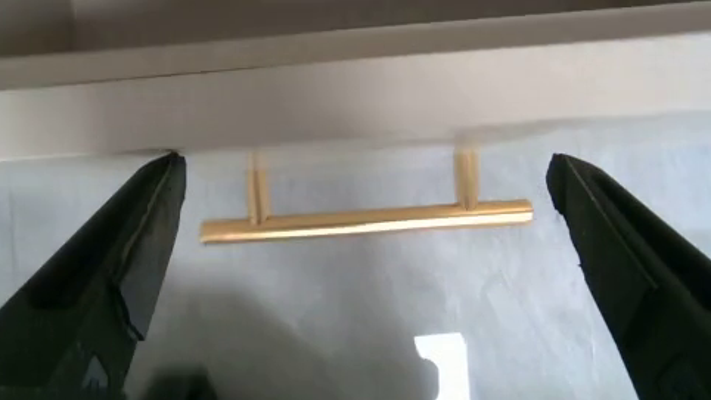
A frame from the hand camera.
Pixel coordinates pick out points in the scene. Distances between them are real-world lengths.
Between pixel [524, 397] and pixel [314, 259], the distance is 6.0 inches.
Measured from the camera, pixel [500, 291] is 11.7 inches away.
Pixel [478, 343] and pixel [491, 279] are 1.6 inches apart.
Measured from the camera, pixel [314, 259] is 11.8 inches away.
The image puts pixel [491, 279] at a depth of 11.7 inches.
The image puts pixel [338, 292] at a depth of 11.9 inches.
